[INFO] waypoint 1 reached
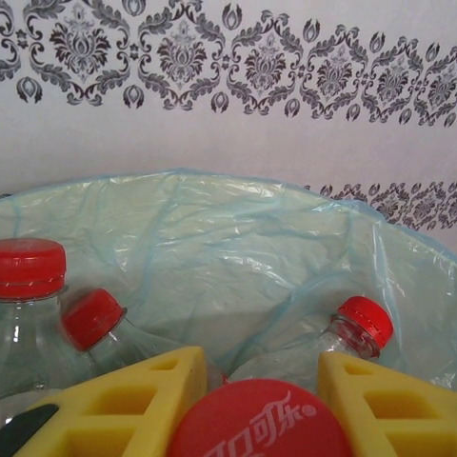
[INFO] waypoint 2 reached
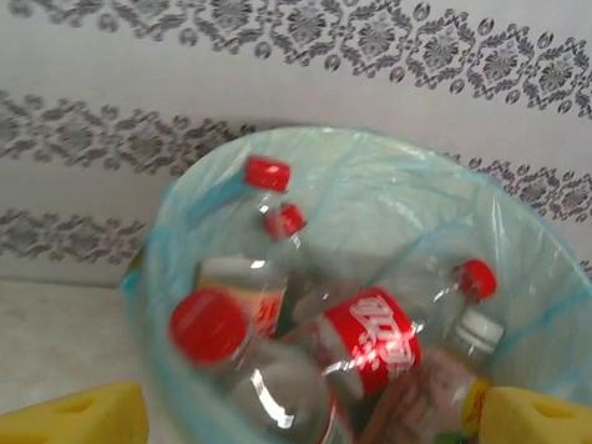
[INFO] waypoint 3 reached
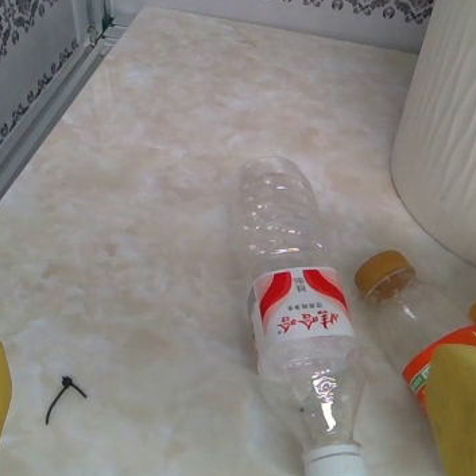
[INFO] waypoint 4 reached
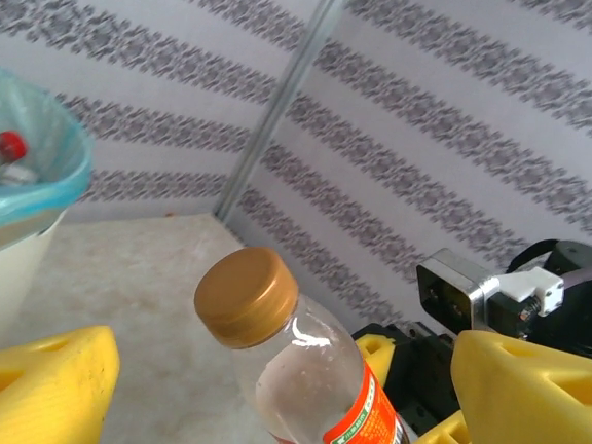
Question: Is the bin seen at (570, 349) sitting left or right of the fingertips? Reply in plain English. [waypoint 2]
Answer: Should be right.

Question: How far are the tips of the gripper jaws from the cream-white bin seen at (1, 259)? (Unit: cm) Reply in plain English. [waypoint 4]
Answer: Roughly 29.0cm.

